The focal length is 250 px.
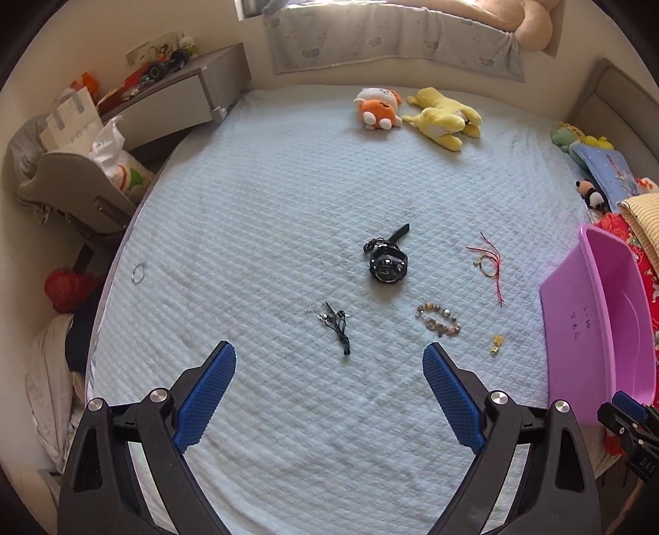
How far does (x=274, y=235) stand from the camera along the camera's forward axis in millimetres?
502

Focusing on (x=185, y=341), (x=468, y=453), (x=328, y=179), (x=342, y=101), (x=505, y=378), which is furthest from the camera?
(x=342, y=101)

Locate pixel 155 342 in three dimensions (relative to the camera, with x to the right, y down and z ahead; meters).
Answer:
(-0.352, 0.134, 0.408)

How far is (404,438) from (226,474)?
297 millimetres

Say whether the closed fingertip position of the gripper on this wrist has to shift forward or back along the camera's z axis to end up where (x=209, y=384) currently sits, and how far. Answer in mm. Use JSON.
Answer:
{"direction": "back", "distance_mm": 45}

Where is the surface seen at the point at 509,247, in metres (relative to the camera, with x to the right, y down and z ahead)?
(0.400, -0.063, 0.460)

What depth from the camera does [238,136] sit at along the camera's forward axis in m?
0.698

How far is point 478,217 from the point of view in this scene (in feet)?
1.639

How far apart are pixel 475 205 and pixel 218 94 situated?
0.833 meters

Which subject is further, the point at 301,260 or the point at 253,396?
the point at 301,260

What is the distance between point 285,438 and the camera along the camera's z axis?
0.330 metres

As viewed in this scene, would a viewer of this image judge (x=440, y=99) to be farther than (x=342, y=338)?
Yes

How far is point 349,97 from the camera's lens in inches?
30.88

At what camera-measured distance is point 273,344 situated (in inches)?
15.85

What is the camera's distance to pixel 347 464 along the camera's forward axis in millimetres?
306

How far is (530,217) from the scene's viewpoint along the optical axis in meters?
0.500

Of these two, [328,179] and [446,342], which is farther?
[328,179]

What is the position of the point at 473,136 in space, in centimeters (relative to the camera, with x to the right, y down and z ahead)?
(47.8, -46.3, 64.9)

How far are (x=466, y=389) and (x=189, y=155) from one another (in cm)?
90.0

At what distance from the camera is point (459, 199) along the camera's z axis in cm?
52.6

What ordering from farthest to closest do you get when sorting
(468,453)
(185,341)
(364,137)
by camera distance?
(364,137) > (185,341) > (468,453)

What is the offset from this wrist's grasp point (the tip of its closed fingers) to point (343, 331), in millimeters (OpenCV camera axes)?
(21, 57, 272)

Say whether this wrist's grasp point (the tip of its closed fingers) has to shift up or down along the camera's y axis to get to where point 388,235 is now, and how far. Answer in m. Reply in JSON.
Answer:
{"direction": "up", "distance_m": 0.115}

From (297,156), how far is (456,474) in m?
0.783

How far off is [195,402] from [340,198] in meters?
0.514

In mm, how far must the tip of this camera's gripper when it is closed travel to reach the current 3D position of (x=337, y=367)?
274

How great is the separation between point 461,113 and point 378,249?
0.583m
